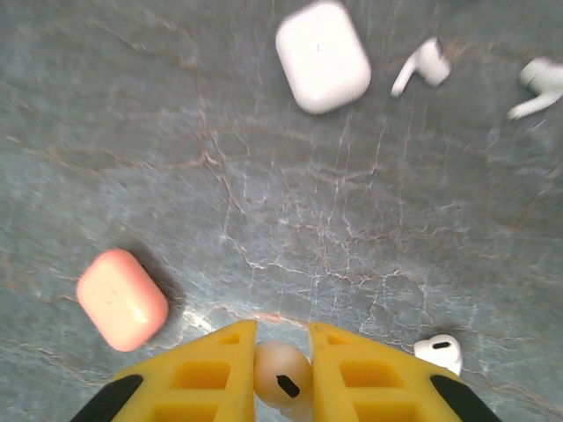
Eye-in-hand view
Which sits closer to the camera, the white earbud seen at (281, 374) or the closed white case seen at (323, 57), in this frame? the white earbud
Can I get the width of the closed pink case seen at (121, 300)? 5.9 cm
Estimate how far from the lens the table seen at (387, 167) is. 19.3 cm
